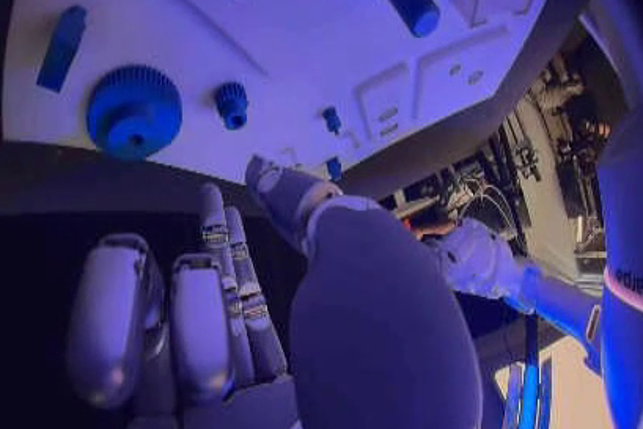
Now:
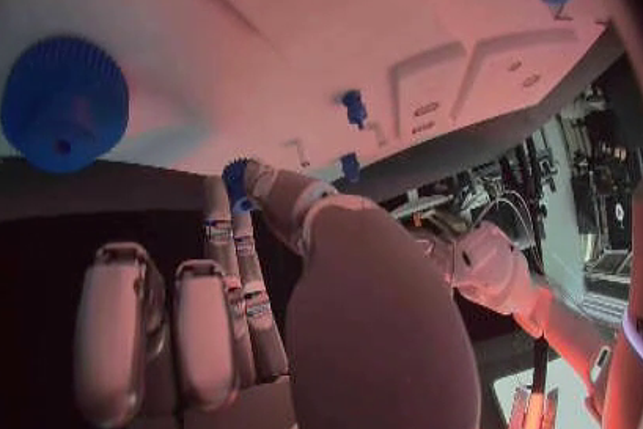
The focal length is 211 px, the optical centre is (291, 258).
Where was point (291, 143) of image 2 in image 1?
[286, 150]
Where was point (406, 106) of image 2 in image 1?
[371, 114]
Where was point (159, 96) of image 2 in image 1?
[198, 113]
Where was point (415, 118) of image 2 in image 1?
[381, 123]
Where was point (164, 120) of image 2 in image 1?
[197, 130]
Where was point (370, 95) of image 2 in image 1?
[342, 108]
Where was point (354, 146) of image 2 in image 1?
[336, 151]
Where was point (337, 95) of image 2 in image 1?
[318, 110]
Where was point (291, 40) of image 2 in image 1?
[286, 77]
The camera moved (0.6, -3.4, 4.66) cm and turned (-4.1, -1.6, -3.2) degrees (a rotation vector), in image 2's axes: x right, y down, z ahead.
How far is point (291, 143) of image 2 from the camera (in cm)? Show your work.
Same point in image 1: (286, 150)
Lens distortion: too large to triangulate
Estimated depth: about 17.1 cm
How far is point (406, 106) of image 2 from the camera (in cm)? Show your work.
Same point in image 1: (371, 114)
Lens distortion: too large to triangulate
Estimated depth: about 13.5 cm
